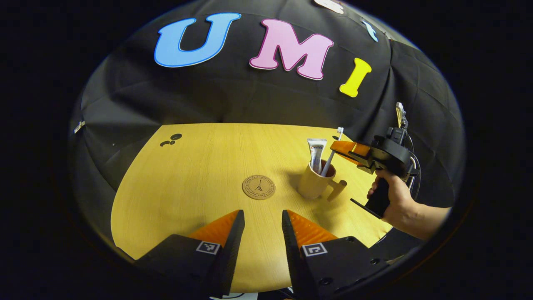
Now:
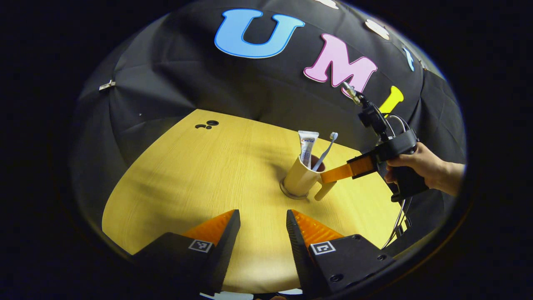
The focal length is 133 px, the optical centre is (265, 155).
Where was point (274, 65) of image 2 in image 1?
[219, 65]
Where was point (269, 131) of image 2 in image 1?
[233, 131]
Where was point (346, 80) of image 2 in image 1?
[299, 61]
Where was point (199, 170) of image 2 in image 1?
[167, 187]
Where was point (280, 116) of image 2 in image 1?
[241, 112]
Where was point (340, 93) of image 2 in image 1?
[297, 75]
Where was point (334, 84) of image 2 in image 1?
[288, 67]
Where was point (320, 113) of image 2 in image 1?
[281, 100]
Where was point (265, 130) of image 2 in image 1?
[229, 130]
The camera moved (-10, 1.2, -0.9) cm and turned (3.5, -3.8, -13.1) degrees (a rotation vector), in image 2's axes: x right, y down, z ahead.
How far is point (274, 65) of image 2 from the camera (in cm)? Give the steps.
Same point in image 1: (219, 65)
Lens distortion: too large to triangulate
Depth ~ 43.0 cm
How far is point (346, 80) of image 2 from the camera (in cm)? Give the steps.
Same point in image 1: (299, 61)
Lens distortion: too large to triangulate
Depth ~ 45.6 cm
